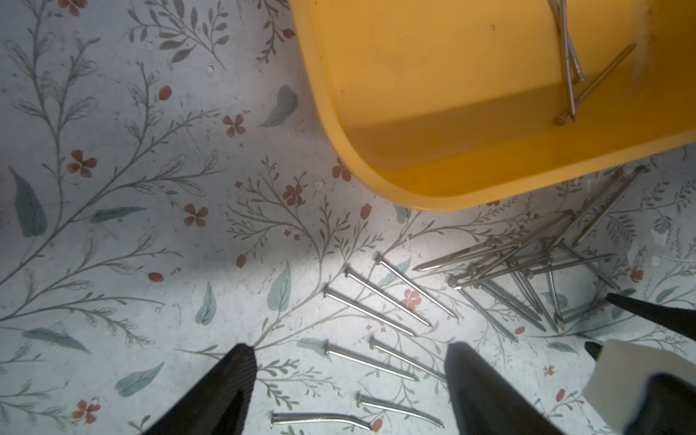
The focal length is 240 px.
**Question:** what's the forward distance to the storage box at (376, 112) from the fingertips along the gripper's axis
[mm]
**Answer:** 97 mm

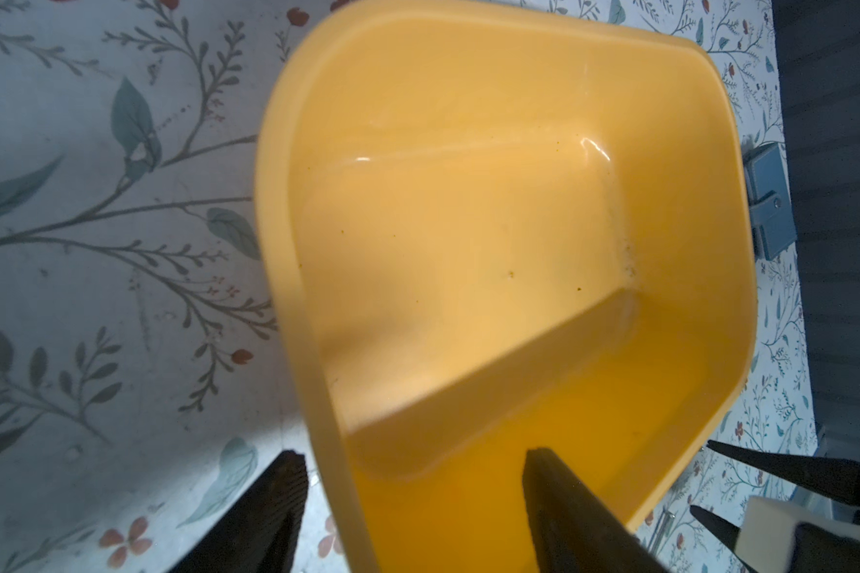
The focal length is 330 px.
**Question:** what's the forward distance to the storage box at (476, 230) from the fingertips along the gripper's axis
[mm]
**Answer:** 92 mm

